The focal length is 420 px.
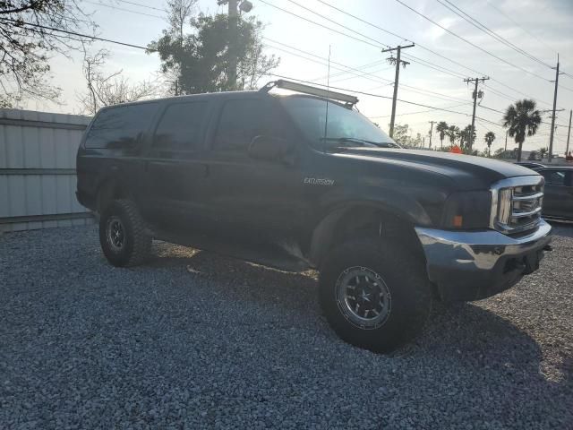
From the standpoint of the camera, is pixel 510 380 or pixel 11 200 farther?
pixel 11 200

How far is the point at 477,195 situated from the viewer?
9.32ft

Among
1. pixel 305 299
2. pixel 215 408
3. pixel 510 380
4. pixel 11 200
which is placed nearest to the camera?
pixel 215 408

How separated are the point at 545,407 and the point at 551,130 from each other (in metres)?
50.1

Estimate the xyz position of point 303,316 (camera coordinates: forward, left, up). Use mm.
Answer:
(3914, -163, -947)

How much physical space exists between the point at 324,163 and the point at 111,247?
3.39m

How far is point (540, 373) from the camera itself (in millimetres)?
2967

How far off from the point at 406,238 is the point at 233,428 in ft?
6.38

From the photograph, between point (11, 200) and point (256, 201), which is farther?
point (11, 200)

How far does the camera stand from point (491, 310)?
4.23 meters

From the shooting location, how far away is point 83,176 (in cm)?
591

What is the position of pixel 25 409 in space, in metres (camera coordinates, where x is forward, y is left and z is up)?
(2.36, 1.46, -1.09)

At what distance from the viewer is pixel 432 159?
10.6ft

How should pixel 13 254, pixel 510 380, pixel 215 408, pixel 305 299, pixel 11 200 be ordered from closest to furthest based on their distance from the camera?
pixel 215 408 < pixel 510 380 < pixel 305 299 < pixel 13 254 < pixel 11 200

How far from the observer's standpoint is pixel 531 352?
329 centimetres

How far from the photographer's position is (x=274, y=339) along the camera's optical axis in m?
3.40

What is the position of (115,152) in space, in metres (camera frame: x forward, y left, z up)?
(5.43, 2.21, 0.80)

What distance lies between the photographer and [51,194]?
859cm

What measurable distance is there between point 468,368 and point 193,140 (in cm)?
332

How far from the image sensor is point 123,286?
4691 mm

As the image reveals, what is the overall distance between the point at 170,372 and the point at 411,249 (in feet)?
6.52

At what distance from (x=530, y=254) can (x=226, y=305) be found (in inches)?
106

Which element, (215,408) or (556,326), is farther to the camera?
(556,326)
